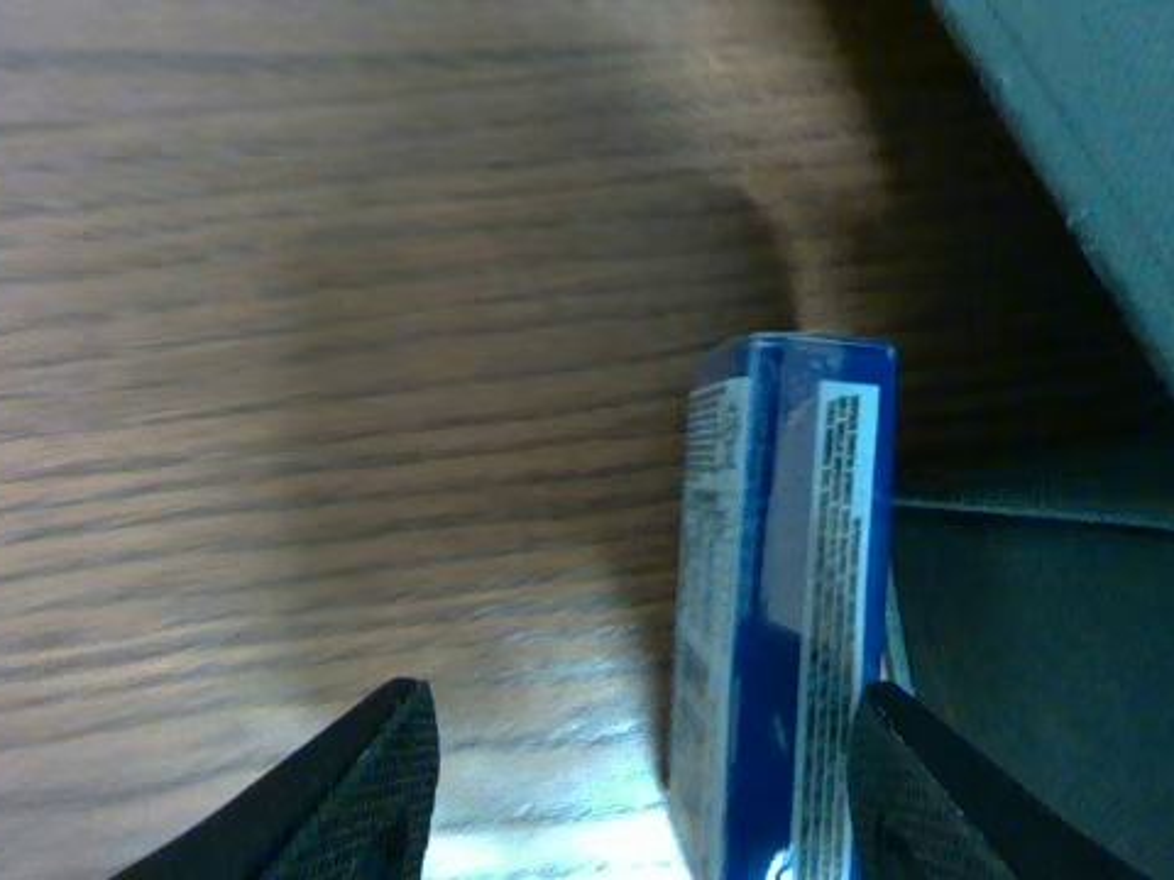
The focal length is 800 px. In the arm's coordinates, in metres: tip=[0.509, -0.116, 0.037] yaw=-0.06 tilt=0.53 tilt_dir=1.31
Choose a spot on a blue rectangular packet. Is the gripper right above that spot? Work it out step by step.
Blue rectangular packet: at (786, 521)
Spot straight below the gripper: (602, 653)
Gap right in the image: about 0.020 m
Gap up in the image: about 0.024 m
Image right, in the arm's axes = (cos(yaw), sin(yaw)) = (cos(-0.06), sin(-0.06)) = (0.998, -0.060)
Image up, in the arm's axes = (-sin(yaw), cos(yaw)) = (0.060, 0.998)
Move = gap right * image right + gap up * image up = 0.020 * (0.998, -0.060) + 0.024 * (0.060, 0.998) = (0.021, 0.023) m
Goal = tip + move = (0.509, -0.116) + (0.021, 0.023) = (0.530, -0.093) m
Length of the move = sqrt(0.021^2 + 0.023^2) = 0.031 m
Lined up (within 0.02 m)? 0.031 >= 0.02, so no
